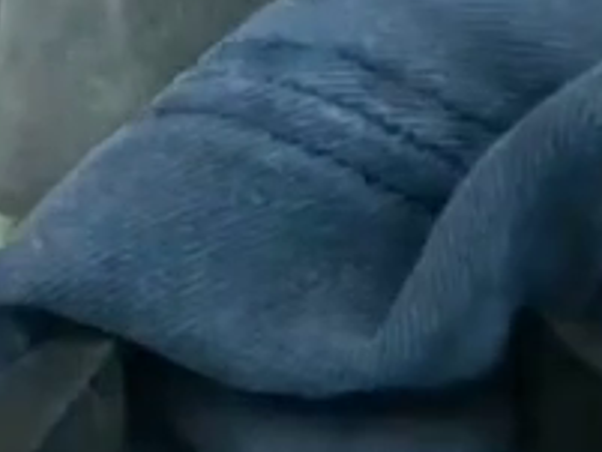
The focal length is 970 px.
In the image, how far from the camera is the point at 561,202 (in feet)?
0.320

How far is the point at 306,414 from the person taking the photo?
0.333 feet

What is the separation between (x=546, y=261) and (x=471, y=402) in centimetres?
1.7

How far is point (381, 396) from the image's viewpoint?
10.2 centimetres

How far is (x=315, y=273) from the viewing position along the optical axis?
3.93 inches

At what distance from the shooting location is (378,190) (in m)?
0.101

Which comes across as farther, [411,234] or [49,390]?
[411,234]

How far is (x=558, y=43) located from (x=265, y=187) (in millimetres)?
35

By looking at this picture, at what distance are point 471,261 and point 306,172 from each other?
1.8 centimetres

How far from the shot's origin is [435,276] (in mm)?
97

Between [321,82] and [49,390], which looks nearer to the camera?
[49,390]

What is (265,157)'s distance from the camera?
0.098 metres

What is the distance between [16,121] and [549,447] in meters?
0.102

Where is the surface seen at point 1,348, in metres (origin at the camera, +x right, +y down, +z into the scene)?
(-0.031, 0.013, 0.098)

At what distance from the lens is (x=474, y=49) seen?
10.4 cm

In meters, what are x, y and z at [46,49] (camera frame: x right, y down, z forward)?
(-0.042, -0.029, 0.155)

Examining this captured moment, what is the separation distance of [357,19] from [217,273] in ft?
0.104

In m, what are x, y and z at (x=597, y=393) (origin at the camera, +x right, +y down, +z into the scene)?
(0.026, 0.015, 0.089)

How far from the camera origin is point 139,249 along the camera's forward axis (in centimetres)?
9.5

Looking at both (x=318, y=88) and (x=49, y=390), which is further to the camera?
(x=318, y=88)
